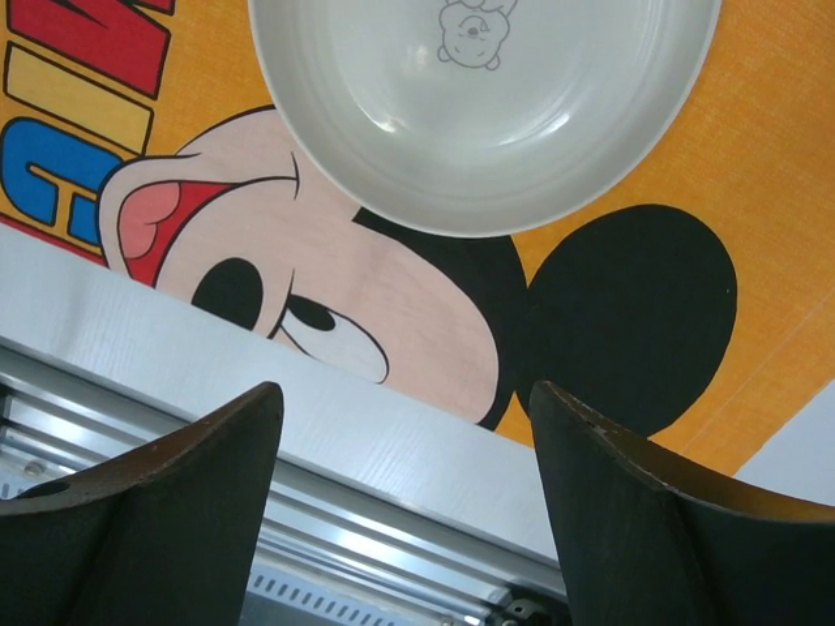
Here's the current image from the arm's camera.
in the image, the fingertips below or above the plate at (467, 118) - Below.
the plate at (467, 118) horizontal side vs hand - Right.
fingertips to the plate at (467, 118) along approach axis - 16 cm.
